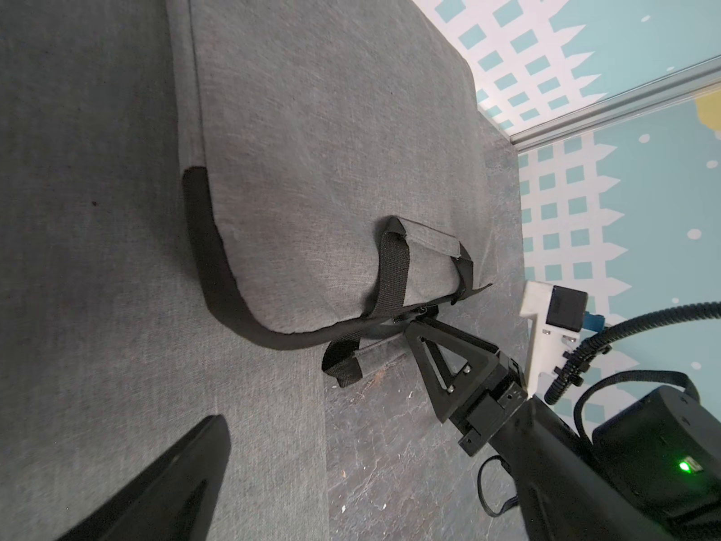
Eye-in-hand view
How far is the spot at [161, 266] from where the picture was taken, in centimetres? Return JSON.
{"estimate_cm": 14}
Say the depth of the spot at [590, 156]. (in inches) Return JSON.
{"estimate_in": 23}
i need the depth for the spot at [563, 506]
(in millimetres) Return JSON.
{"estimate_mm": 74}
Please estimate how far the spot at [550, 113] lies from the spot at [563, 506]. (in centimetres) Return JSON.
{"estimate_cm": 70}
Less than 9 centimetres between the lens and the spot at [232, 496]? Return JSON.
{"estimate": false}
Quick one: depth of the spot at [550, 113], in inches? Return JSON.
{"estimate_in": 23}
